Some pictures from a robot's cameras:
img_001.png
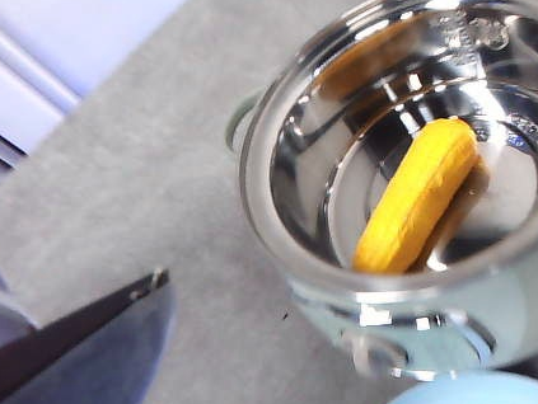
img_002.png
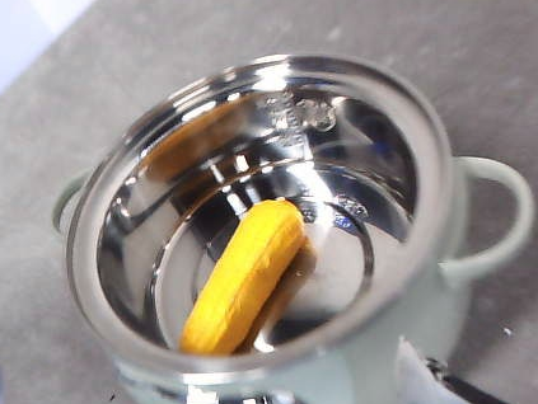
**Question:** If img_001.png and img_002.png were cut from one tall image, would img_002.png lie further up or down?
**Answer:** up

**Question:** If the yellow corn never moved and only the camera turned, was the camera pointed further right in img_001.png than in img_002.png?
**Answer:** no

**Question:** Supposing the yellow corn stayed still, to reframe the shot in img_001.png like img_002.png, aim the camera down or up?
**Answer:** up

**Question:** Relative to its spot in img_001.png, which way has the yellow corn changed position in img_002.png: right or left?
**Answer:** left

